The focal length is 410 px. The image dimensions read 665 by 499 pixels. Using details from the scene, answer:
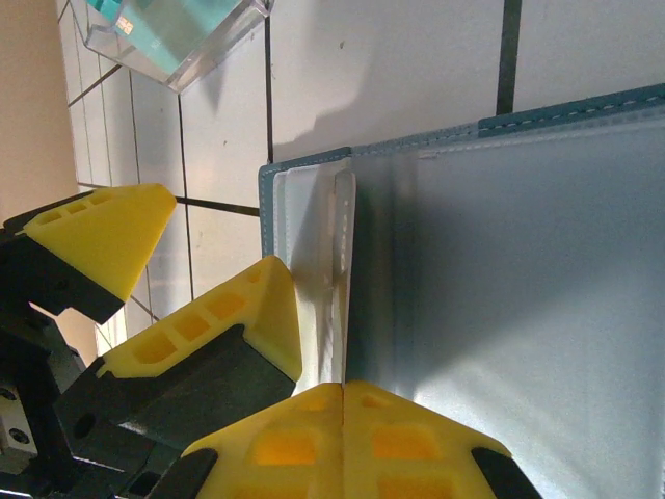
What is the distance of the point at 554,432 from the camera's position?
0.083 metres

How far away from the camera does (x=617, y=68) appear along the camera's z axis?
7.3cm

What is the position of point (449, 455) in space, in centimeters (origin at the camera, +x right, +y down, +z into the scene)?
(1.8, 3.0, 6.1)

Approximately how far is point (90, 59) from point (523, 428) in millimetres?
477

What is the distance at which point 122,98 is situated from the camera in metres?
0.330

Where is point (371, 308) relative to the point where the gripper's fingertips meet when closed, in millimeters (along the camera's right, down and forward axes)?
(10, -18, 33)

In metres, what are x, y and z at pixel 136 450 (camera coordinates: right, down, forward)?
(-0.050, 0.050, 0.104)

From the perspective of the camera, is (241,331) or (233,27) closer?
(241,331)

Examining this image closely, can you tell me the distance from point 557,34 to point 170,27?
0.163 meters

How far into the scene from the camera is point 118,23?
7.57 inches

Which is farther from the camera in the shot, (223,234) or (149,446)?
(223,234)

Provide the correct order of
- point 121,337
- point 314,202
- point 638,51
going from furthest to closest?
point 121,337, point 314,202, point 638,51

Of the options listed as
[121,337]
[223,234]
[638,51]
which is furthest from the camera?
[121,337]

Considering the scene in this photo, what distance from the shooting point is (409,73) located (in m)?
0.109

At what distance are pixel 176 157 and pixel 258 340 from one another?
0.176 m

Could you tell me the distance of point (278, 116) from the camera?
15.9 cm

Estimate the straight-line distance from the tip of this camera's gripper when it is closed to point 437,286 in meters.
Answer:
0.038

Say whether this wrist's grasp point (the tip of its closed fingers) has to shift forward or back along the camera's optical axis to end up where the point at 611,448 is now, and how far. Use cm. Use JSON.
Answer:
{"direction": "back", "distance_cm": 1.8}

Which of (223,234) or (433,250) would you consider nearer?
(433,250)

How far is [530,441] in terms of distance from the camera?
88 millimetres

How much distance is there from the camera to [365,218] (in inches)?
4.90

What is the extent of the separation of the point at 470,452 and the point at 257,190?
14.2cm

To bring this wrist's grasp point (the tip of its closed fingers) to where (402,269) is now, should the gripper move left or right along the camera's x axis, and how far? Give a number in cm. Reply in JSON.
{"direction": "right", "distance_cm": 1.8}

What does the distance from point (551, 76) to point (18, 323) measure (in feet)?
0.604

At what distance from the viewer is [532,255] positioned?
8.5 cm

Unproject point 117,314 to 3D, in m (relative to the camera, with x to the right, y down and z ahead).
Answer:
(-0.237, 0.067, 0.450)

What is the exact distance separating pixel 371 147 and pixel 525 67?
0.047 metres
